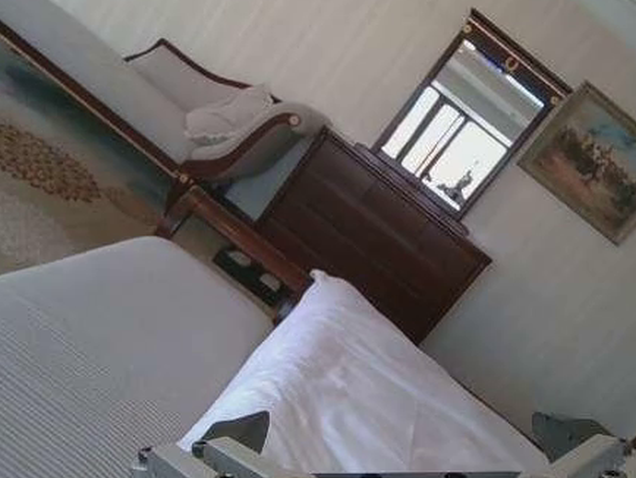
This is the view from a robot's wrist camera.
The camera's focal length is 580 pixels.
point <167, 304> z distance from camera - 54.5 inches
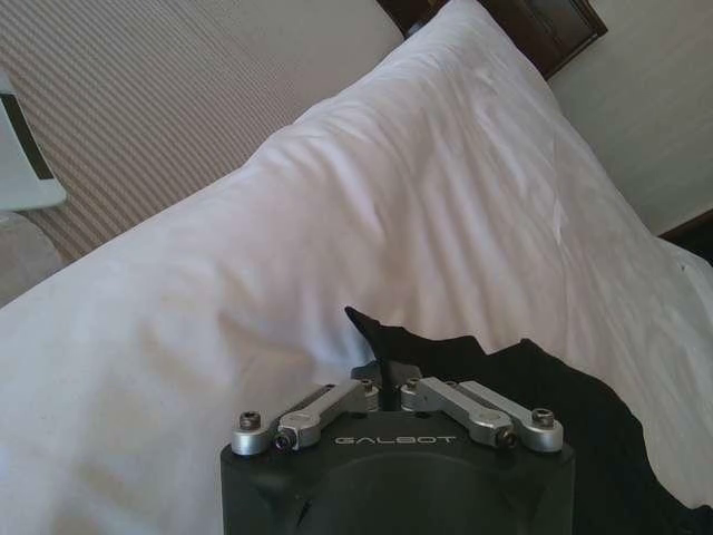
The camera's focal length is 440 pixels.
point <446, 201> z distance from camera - 16.7 inches
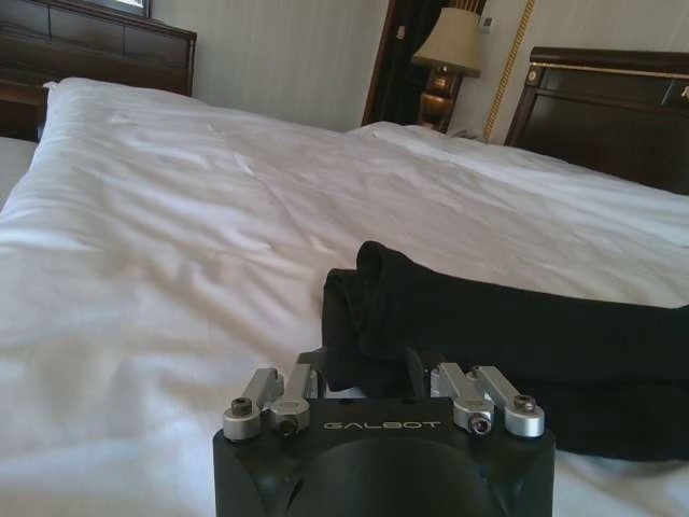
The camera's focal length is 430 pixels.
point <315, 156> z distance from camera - 39.0 inches
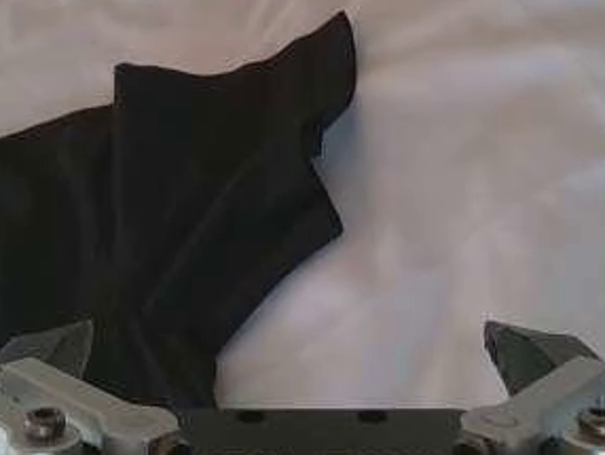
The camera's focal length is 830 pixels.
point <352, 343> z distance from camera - 12.9 inches
